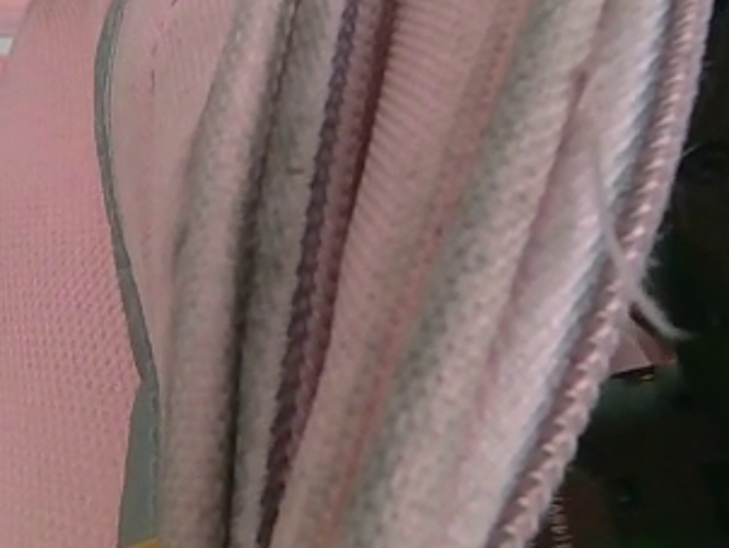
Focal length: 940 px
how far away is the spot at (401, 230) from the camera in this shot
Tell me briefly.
The spot at (401, 230) is at a depth of 64 mm.

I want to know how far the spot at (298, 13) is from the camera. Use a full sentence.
The estimated depth of the spot at (298, 13) from the camera is 69 mm.

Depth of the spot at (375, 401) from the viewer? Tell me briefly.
The camera depth at the spot at (375, 401) is 60 mm.

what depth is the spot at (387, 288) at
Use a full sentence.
The spot at (387, 288) appears at a camera distance of 63 mm.

